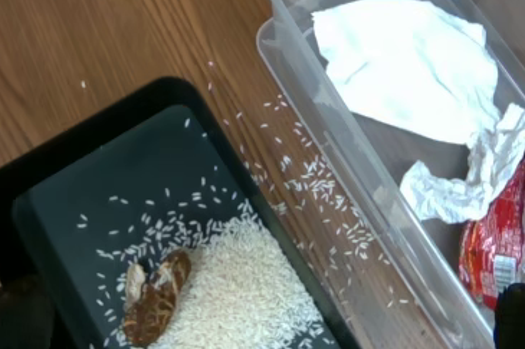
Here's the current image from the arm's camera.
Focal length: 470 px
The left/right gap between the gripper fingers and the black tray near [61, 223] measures 0.17 meters left.
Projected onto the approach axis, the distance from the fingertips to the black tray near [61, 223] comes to 0.23 meters.
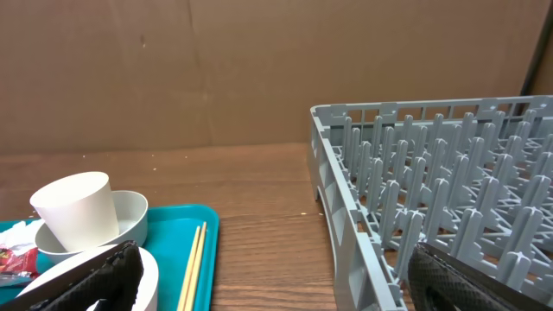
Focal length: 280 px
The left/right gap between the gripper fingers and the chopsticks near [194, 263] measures 0.09 meters left.
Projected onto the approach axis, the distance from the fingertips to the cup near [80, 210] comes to 0.17 meters.
